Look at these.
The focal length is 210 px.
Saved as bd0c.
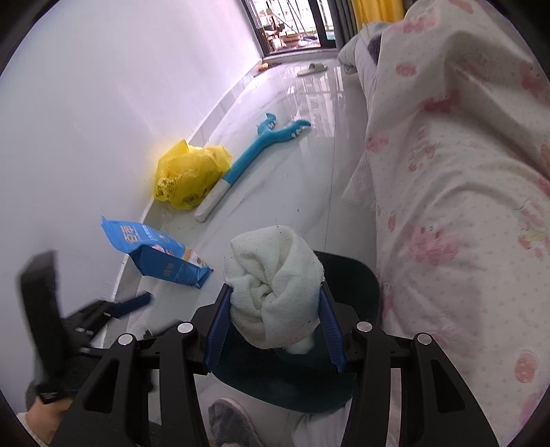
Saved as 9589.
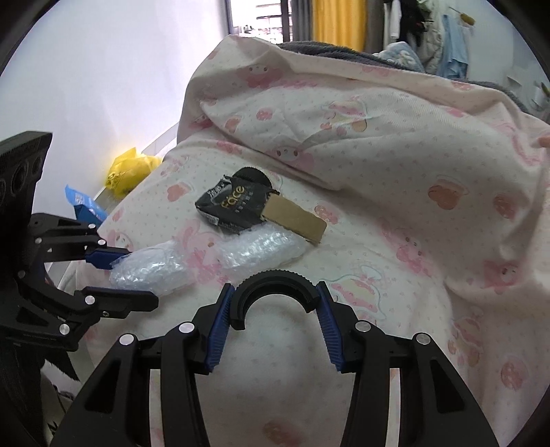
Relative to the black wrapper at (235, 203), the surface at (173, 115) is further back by 108.7 cm.
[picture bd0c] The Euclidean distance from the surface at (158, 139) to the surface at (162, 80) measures 30.9 cm.
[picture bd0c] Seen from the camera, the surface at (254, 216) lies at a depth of 71.8 cm.
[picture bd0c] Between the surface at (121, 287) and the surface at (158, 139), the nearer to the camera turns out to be the surface at (121, 287).
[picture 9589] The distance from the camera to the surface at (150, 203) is 21.7 cm.
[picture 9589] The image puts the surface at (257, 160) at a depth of 26.0 cm.
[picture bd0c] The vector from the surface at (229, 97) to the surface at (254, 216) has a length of 101.4 cm.
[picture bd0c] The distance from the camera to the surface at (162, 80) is 69.1 cm.
